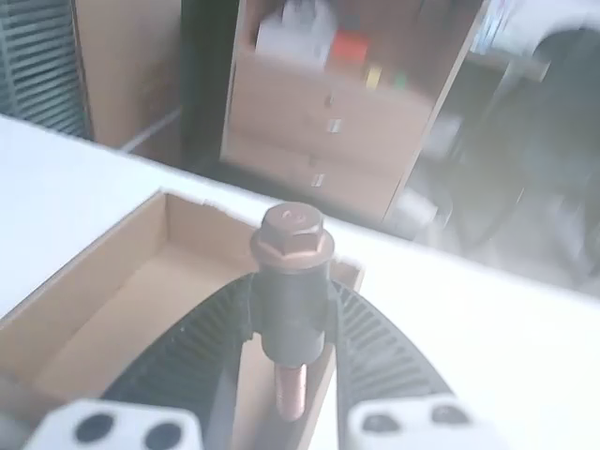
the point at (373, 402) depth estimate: 8cm
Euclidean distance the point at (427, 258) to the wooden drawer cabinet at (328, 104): 58cm
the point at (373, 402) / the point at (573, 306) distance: 35cm
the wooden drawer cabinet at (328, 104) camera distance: 87cm
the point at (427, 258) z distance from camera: 36cm
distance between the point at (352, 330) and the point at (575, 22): 149cm
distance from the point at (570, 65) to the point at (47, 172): 131cm
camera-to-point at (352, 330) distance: 10cm
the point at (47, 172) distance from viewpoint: 35cm
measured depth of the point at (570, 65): 116cm
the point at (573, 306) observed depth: 35cm
